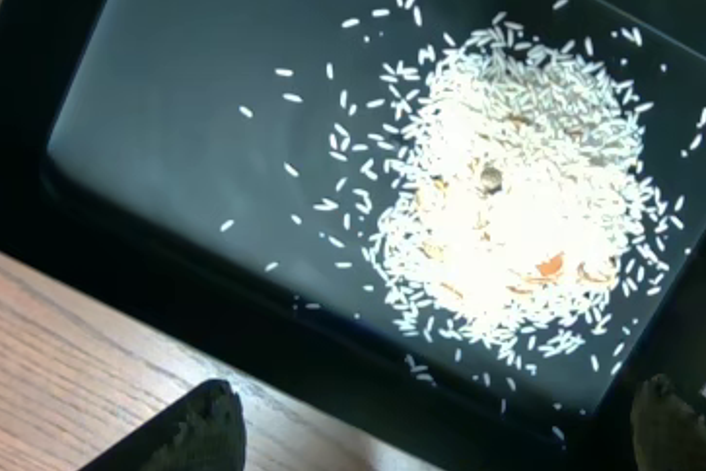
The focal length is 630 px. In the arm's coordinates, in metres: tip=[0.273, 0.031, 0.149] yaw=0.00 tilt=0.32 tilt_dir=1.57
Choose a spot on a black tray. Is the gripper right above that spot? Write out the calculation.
Black tray: at (105, 158)
Where the gripper would land: (429, 219)
Gap right in the picture ≈ -0.129 m
Gap up in the picture ≈ 0.022 m
Picture right, in the arm's axes = (cos(yaw), sin(yaw)) = (cos(0.00), sin(0.00)) = (1.000, 0.000)
Picture up, in the arm's axes = (-sin(yaw), cos(yaw)) = (0.000, 1.000)
Move = gap right × picture right + gap up × picture up = -0.129 × (1.000, 0.000) + 0.022 × (0.000, 1.000) = (-0.129, 0.022) m
New position = tip + move = (0.273, 0.031) + (-0.129, 0.022) = (0.144, 0.053) m
Length of the move = √((-0.129)² + 0.022²) = 0.131 m
Lined up (within 0.02 m)? 0.131 ≥ 0.02, so no
